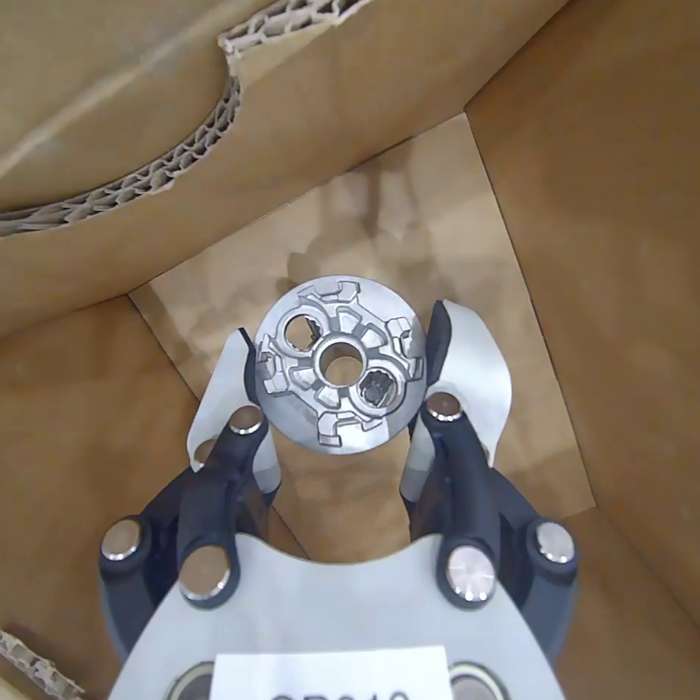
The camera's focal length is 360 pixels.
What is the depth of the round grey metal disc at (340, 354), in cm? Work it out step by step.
Real size ≈ 5.8 cm
Edges: (337, 276), (344, 453)
Size in pixels = √((344 - 337)² + (453 - 276)²) = 177 px
Depth = focal length × real size / size in pixels = 360 × 5.8 / 177 = 11.8 cm
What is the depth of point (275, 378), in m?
0.118
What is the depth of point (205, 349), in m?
0.221
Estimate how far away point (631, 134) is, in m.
0.089
